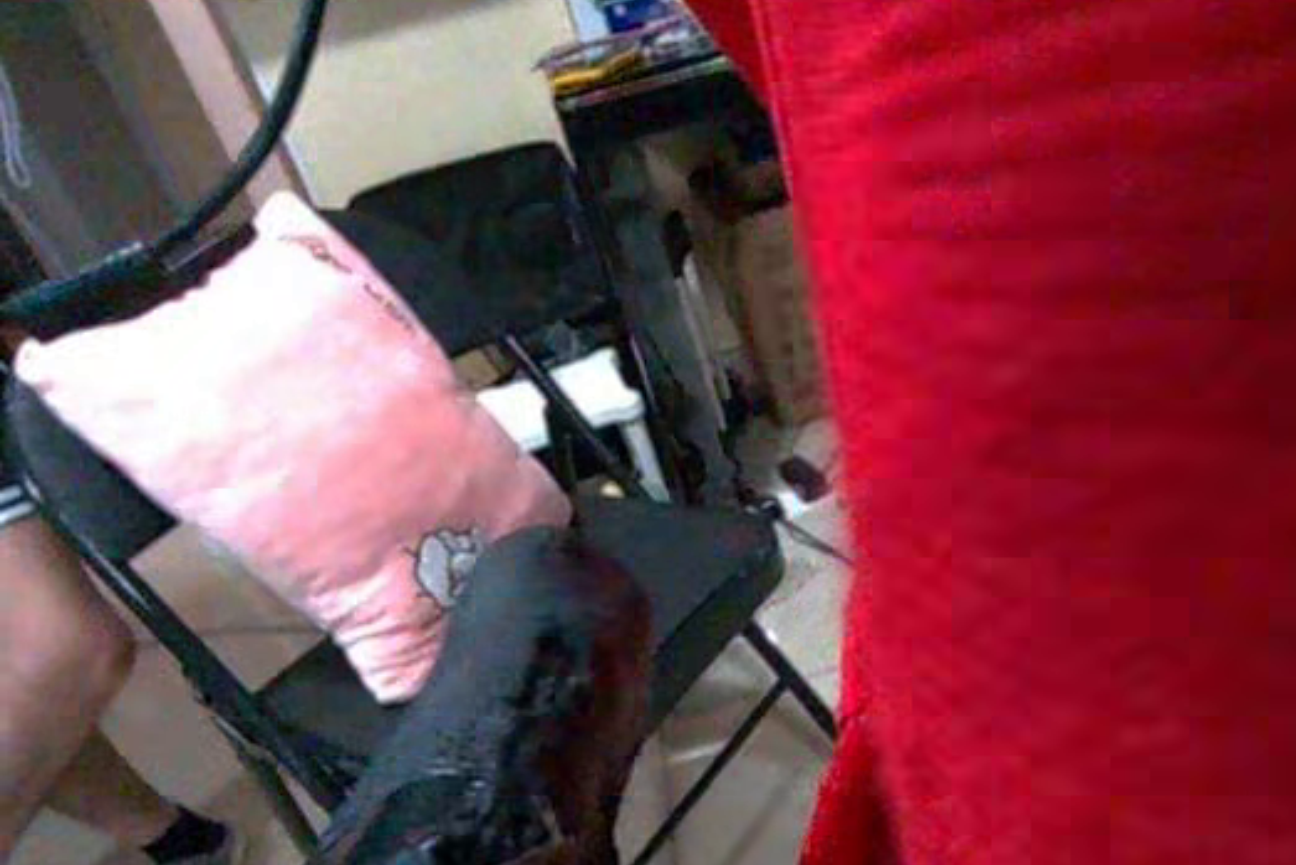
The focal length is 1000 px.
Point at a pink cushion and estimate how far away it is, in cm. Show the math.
Location: (273, 432)
Endpoints: (206, 534), (406, 305)
Apparent span = √((406 - 206)² + (534 - 305)²) = 304 px
Physical span ≈ 25.0 cm
Distance = focal length × physical span / apparent span = 1000 × 25.0 / 304 = 82.2 cm
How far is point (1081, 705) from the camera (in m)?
0.073
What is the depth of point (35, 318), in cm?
73.1
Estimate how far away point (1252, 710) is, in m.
0.067
